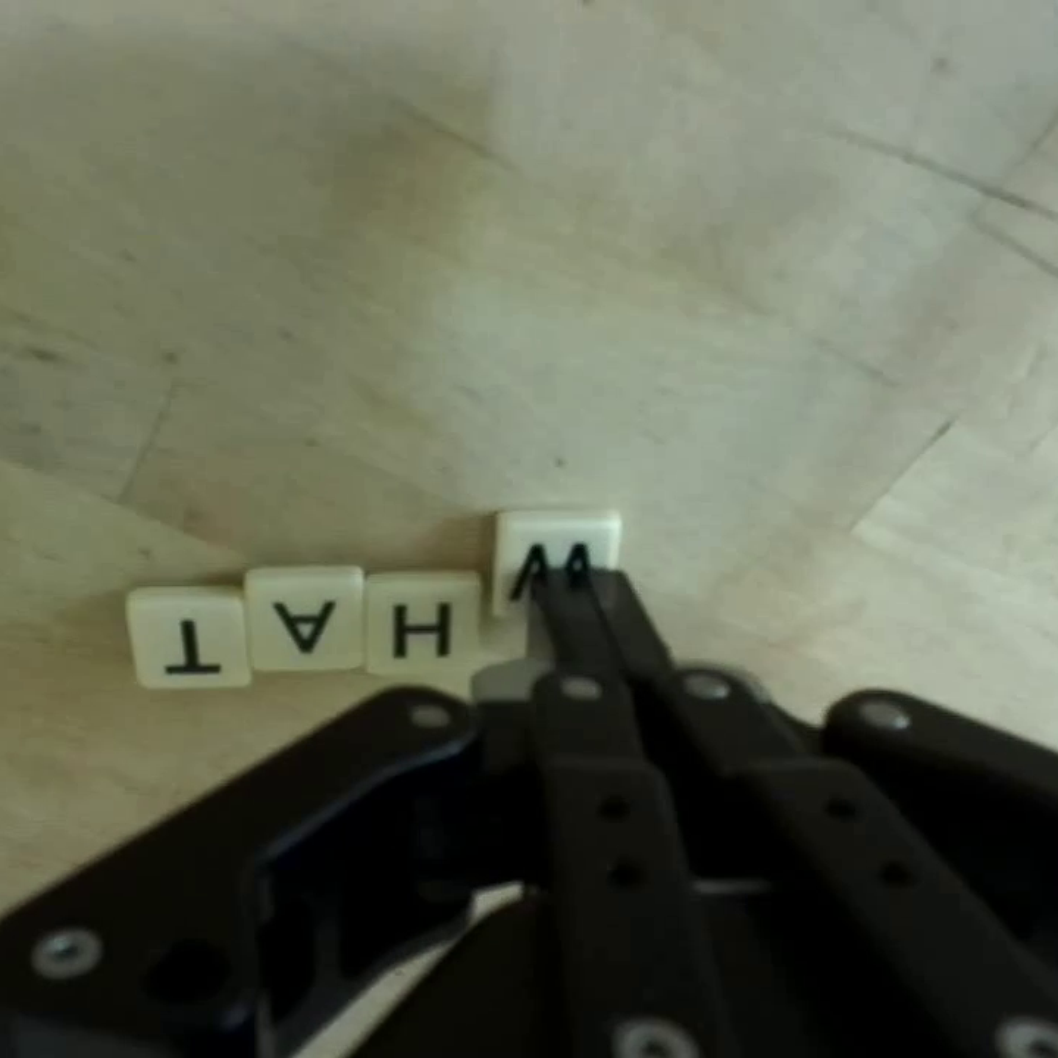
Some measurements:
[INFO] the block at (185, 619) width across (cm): 1.8
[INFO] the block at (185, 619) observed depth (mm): 171
